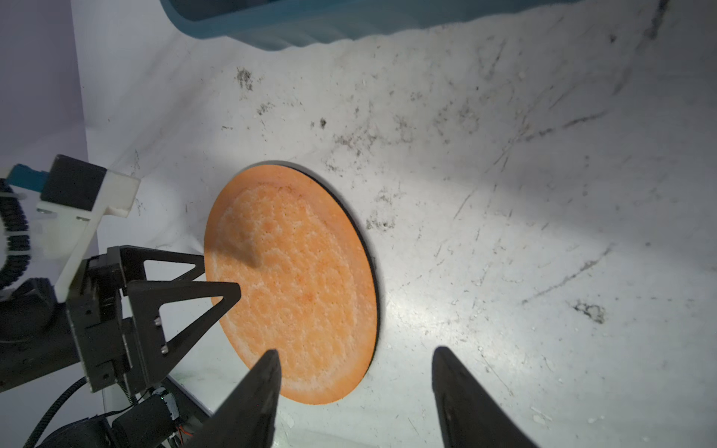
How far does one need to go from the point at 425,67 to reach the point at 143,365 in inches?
10.26

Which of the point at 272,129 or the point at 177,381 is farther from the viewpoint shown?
the point at 177,381

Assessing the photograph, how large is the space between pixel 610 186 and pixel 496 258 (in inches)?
2.44

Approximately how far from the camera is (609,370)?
133 millimetres

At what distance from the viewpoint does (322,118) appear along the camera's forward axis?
20.0 cm

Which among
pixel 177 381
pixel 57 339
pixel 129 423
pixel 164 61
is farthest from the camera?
pixel 177 381

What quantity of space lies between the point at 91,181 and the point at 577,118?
30.0 cm

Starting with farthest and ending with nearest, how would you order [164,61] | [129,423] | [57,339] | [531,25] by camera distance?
[129,423]
[164,61]
[57,339]
[531,25]

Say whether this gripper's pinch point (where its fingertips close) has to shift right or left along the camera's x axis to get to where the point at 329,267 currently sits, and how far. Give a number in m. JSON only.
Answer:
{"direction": "left", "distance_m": 0.021}

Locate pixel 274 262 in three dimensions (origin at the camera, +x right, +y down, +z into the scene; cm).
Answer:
(-7.6, 3.7, 24.2)

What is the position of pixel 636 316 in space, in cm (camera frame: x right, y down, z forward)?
(14.2, 4.5, 12.6)

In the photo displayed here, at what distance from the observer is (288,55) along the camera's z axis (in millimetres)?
208

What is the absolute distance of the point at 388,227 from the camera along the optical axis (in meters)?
0.18

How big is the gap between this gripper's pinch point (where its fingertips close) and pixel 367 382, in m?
0.14

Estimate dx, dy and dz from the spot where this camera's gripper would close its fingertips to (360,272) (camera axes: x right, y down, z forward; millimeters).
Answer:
(4, -13, 100)

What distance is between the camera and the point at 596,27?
0.12 m

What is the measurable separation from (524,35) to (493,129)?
45mm

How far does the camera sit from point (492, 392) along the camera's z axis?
16.4cm

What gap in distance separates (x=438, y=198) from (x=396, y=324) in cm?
9.5

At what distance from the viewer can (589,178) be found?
0.420 feet

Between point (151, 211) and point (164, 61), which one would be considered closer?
point (164, 61)

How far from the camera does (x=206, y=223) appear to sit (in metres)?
0.28

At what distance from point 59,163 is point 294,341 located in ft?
0.70

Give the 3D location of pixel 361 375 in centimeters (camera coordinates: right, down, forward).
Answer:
(0.6, 12.0, 20.9)

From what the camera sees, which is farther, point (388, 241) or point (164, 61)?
point (164, 61)

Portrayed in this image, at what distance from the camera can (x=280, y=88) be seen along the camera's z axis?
217 millimetres

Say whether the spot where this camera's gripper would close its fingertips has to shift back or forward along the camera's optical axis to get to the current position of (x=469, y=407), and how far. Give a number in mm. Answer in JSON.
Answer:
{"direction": "back", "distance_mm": 28}
